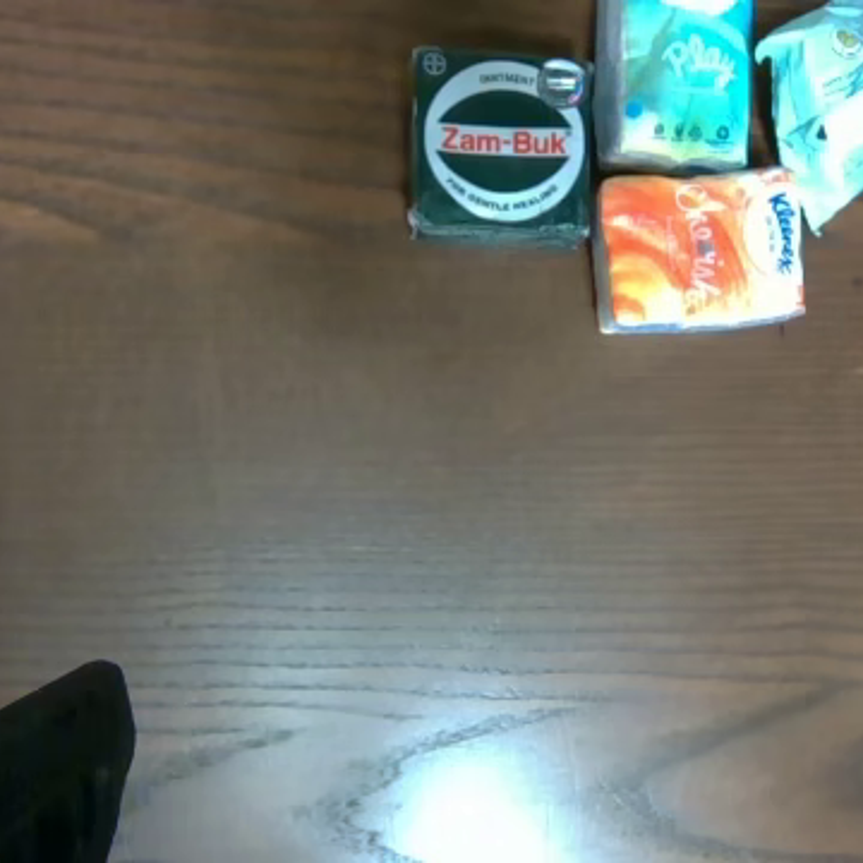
Along the camera's viewing axis, the green Zam-Buk tin at (x=502, y=128) is 26.9 cm out.
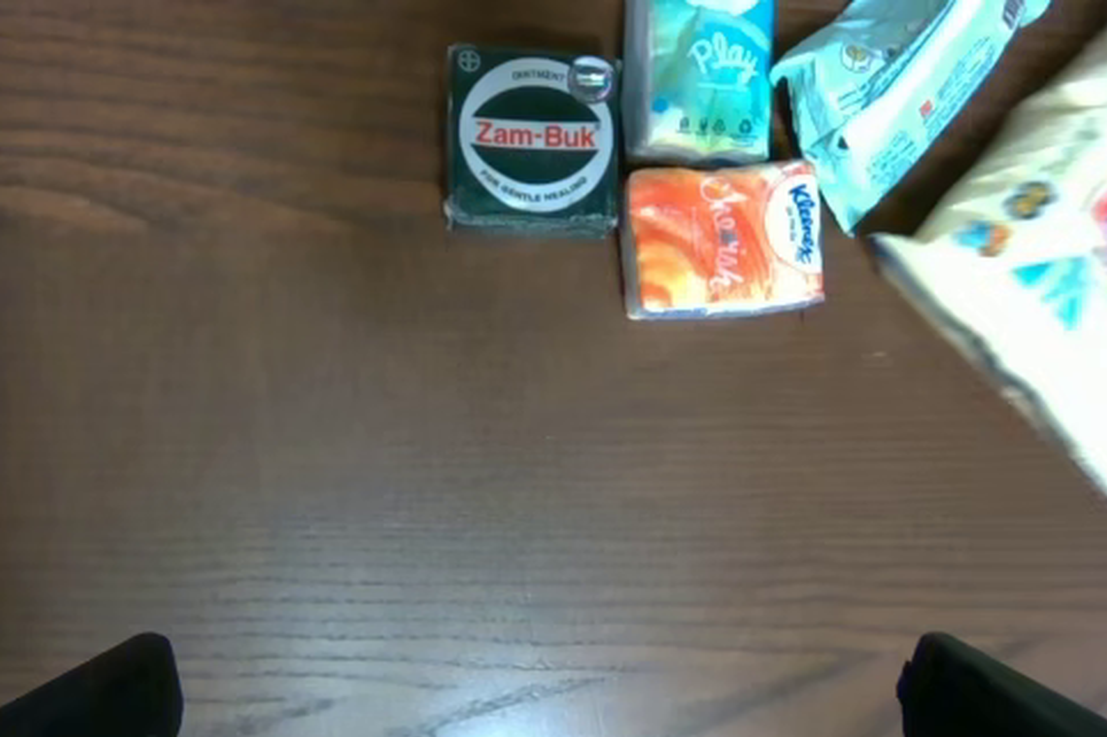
Along the camera's viewing axis, the black ointment box at (x=533, y=138) is 26.9 cm out.
